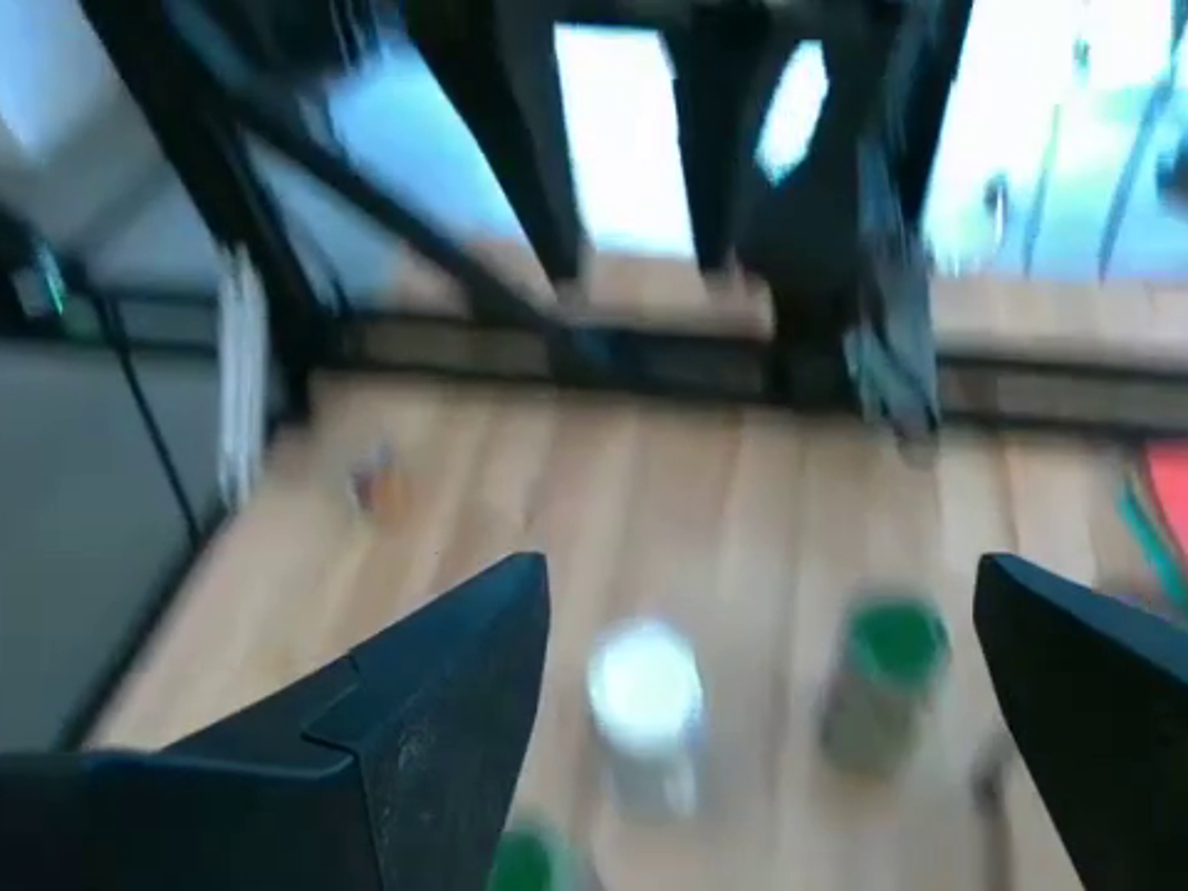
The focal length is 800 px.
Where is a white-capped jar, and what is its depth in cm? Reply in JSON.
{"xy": [644, 684], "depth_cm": 32.5}
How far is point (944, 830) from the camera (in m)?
0.38
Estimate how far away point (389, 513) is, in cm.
51.8
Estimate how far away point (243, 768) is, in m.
0.05
